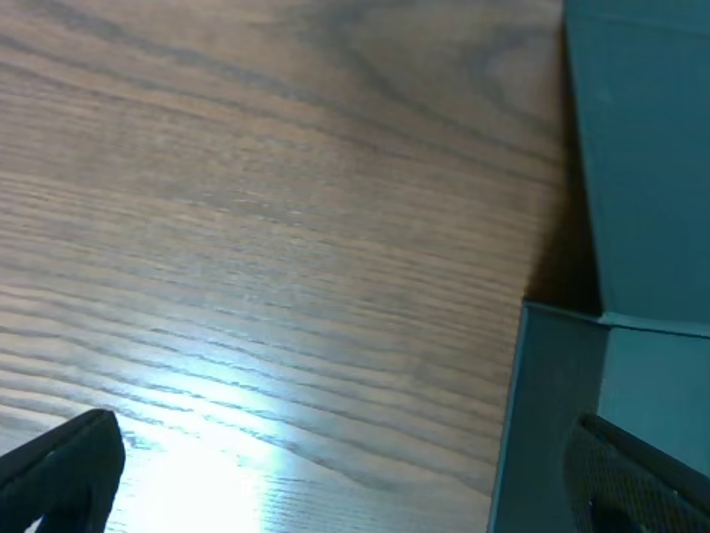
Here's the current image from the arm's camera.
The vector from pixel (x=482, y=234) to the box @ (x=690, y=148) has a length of 4.2 inches.
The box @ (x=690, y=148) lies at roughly 9.5 inches from the camera.
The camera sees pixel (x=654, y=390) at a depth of 11.3 inches.
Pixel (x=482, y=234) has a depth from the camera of 11.0 inches.
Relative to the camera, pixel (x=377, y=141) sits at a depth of 10.7 inches.
